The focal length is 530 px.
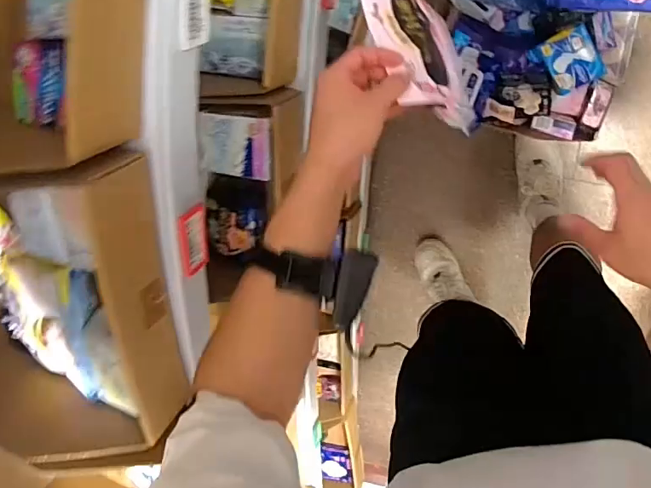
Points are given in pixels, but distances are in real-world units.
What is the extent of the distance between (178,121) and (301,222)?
0.512 feet

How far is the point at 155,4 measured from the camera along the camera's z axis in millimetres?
413

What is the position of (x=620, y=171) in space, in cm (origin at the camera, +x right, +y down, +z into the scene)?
(26.4, -6.3, 41.7)

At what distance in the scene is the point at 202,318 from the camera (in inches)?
23.50

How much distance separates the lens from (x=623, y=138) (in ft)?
3.481

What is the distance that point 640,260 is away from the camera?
39.7 cm

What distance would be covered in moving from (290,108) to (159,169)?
287 mm

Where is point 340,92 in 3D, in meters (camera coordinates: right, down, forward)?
(0.010, -0.129, 0.440)

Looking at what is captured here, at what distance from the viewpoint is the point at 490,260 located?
4.295 feet

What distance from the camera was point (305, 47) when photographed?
0.738m

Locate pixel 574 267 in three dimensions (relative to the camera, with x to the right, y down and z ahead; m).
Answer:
(0.377, 0.042, 0.740)

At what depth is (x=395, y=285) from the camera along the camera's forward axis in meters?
1.401

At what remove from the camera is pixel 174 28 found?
1.383 ft

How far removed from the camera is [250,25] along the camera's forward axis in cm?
69.5
